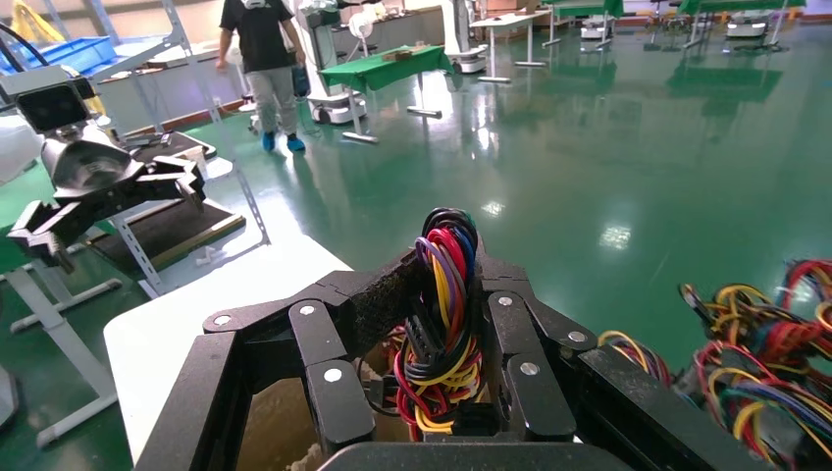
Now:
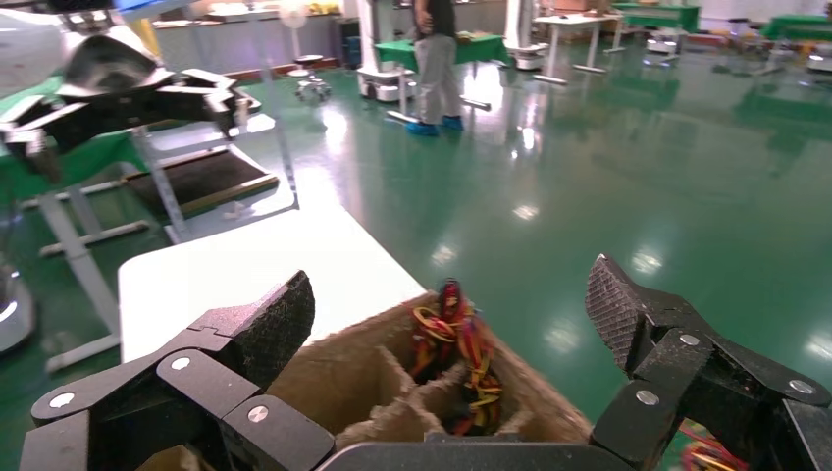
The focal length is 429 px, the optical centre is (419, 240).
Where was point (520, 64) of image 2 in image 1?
[464, 68]
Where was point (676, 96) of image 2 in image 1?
[614, 78]
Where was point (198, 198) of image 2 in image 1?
[168, 249]
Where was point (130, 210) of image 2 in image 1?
[97, 270]
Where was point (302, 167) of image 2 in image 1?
[266, 200]
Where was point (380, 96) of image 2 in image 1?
[333, 119]
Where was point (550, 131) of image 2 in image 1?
[503, 129]
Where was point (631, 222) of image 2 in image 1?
[588, 204]
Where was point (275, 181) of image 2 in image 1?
[241, 220]
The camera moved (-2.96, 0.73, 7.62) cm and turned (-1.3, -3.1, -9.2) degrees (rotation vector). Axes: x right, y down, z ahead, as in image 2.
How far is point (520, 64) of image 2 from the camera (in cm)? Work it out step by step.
In image 1: (464, 68)
Lens distortion: small
With the camera's turn undone = (464, 68) rotated by (1.3, 3.1, 9.2) degrees = (516, 67)
Disparity in x = 516 - 520 = -4 px, too small to triangulate
Depth ≈ 599.8 cm
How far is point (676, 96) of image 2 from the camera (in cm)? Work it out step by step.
In image 1: (614, 78)
Lens distortion: small
With the camera's turn undone = (614, 78) rotated by (1.3, 3.1, 9.2) degrees = (670, 99)
Disparity in x = 670 - 676 = -6 px, too small to triangulate
Depth ≈ 444.3 cm
